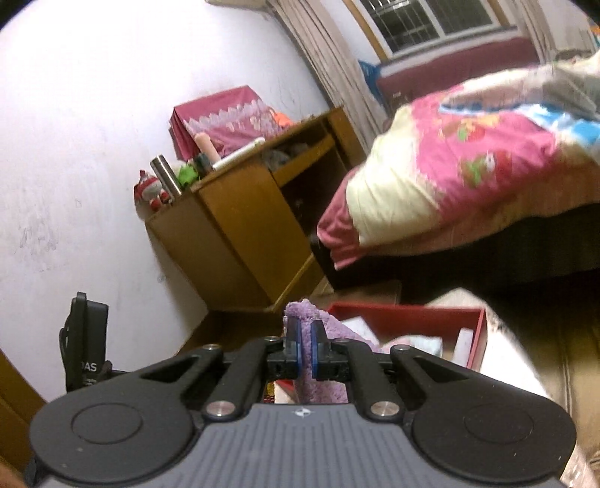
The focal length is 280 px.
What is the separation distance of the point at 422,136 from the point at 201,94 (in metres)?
1.413

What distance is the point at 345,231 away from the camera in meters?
0.607

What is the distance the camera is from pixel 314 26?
2.076 meters

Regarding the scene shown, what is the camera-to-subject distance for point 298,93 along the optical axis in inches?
88.09

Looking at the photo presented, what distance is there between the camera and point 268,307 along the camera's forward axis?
1019mm

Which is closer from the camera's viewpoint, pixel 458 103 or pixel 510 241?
pixel 510 241

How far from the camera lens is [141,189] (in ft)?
3.369

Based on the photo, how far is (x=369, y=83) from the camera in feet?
7.522

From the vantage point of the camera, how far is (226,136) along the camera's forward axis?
134.5 cm

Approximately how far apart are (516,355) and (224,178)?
92.5cm

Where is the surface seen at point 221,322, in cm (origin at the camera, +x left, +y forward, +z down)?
(39.7, 130.2, 29.9)

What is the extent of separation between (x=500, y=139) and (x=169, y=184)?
1.052m

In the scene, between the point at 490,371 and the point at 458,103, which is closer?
the point at 490,371

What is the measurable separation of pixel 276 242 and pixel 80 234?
0.815 metres

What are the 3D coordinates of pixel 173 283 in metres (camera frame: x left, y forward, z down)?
(0.582, 1.166, 0.100)

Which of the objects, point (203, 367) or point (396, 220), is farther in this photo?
point (396, 220)

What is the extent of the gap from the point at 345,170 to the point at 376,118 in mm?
1274

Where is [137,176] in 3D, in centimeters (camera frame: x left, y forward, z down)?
(75.4, 107.0, -38.1)

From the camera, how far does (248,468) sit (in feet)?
0.126

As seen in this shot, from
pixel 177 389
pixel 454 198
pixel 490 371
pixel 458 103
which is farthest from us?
pixel 458 103

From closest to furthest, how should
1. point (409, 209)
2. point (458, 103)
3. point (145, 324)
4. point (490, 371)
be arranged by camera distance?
point (490, 371)
point (409, 209)
point (458, 103)
point (145, 324)

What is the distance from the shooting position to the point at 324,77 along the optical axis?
2.356 m

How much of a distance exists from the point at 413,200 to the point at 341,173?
1.206 metres
